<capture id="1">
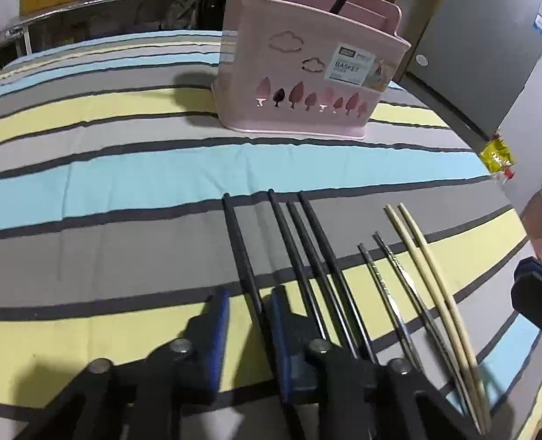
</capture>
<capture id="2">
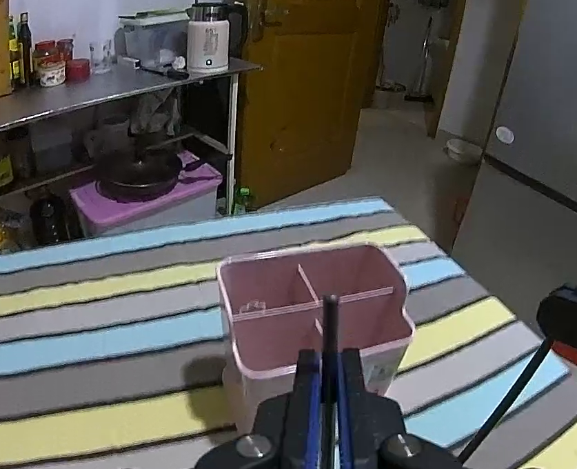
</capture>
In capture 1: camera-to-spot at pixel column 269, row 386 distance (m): 0.102
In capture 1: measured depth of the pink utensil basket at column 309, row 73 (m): 0.180
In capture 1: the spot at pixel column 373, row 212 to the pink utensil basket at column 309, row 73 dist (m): 0.112
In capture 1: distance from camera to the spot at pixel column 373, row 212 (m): 0.183
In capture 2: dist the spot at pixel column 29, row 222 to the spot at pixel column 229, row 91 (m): 0.914
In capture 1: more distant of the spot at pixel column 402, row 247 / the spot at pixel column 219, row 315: spot at pixel column 402, row 247
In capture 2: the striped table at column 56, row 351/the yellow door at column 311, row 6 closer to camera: striped table
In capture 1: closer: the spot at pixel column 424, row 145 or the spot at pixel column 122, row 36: spot at pixel column 424, row 145
